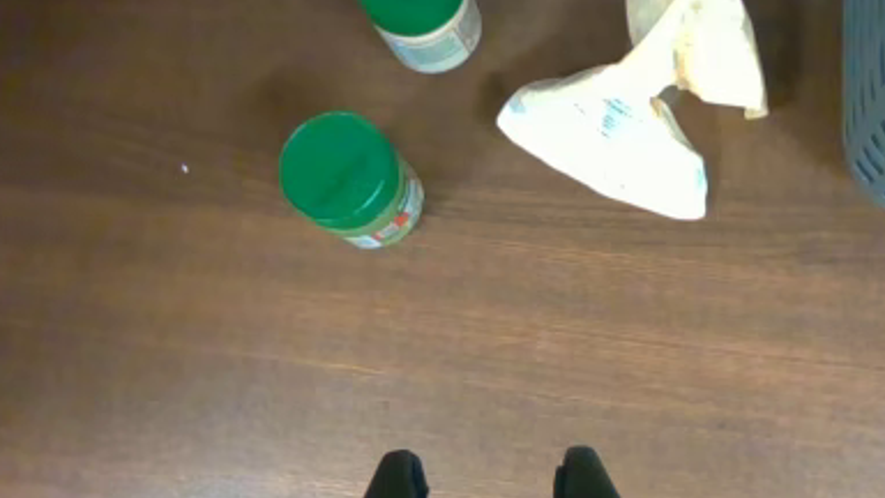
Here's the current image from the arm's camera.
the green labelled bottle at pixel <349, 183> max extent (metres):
0.095
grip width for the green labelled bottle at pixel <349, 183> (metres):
0.062
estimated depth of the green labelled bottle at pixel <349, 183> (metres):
0.428
